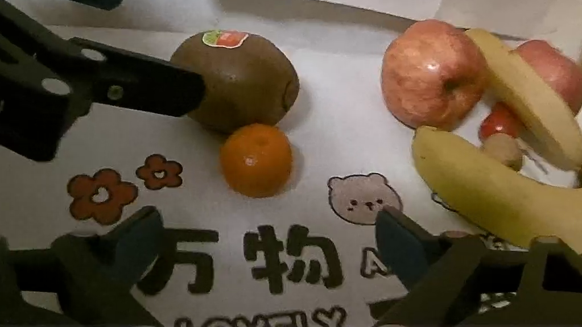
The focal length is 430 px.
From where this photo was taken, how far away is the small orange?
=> ~18.4 centimetres
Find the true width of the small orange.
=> ~3.4 centimetres
